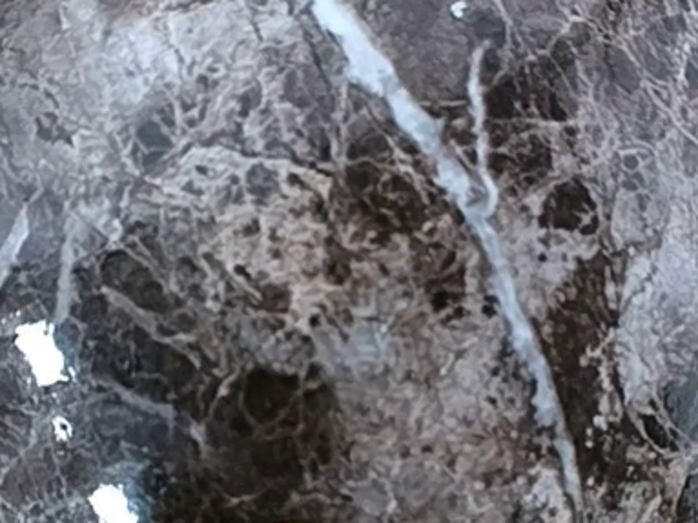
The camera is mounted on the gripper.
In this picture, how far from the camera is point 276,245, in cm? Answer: 8.9 centimetres
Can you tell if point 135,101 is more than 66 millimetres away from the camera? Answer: Yes
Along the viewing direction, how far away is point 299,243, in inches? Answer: 3.5 inches
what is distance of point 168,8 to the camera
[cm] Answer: 8.9 centimetres
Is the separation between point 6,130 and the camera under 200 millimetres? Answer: Yes
